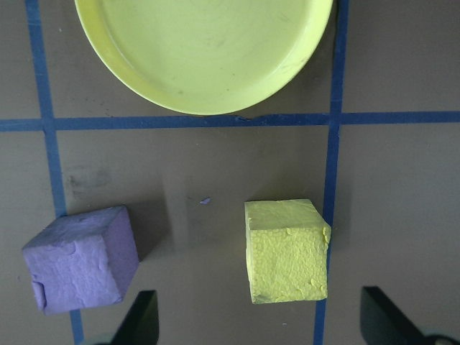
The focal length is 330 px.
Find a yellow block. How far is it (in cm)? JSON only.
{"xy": [287, 251], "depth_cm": 24.2}
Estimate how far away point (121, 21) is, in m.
0.25
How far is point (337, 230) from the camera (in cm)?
30.7
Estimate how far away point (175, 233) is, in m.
0.30
